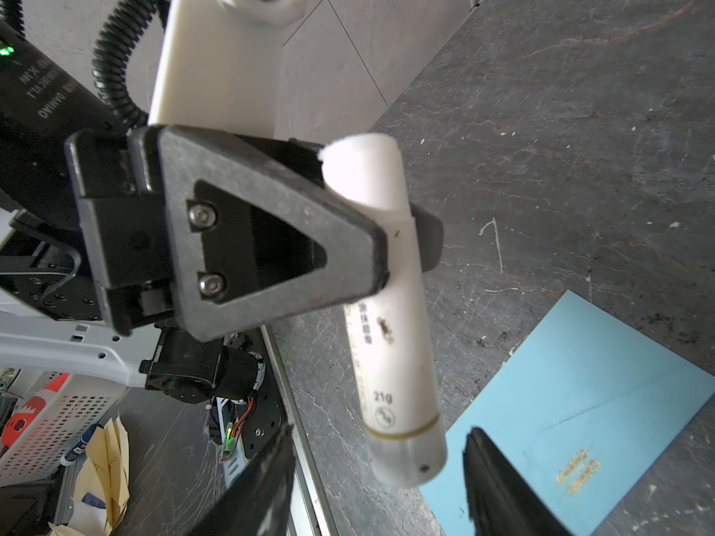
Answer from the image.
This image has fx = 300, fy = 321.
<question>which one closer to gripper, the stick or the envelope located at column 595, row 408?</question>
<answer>The stick</answer>
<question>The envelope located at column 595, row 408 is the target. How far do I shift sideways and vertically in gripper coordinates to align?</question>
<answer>Right: 170 mm; down: 108 mm</answer>
